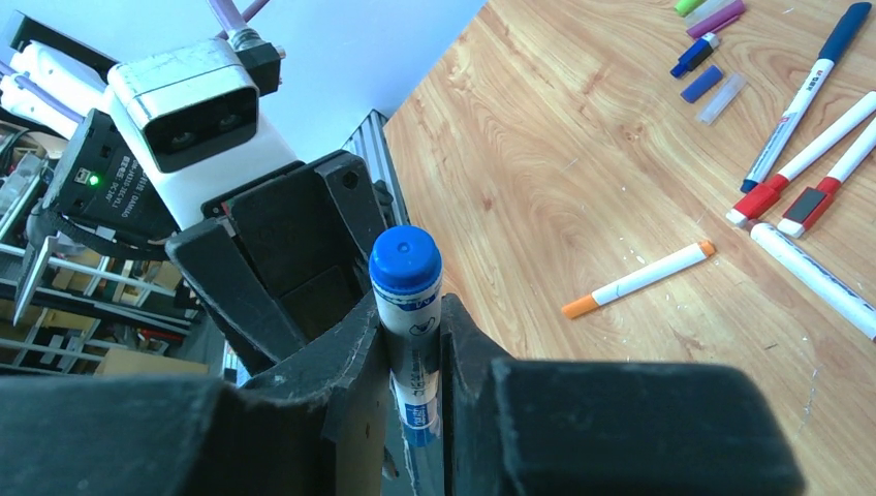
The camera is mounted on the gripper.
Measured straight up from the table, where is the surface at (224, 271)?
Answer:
28.8 cm
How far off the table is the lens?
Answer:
33.1 cm
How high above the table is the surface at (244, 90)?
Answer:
30.7 cm
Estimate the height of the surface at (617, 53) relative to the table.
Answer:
0.0 cm
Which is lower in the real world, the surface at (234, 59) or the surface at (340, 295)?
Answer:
the surface at (340, 295)
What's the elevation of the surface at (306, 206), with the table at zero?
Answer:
26.4 cm
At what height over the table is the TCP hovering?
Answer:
24.2 cm
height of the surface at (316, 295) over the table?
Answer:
24.4 cm
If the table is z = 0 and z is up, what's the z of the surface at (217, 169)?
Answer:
30.1 cm
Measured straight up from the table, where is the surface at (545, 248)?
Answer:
0.0 cm
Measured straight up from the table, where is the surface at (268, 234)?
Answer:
27.4 cm
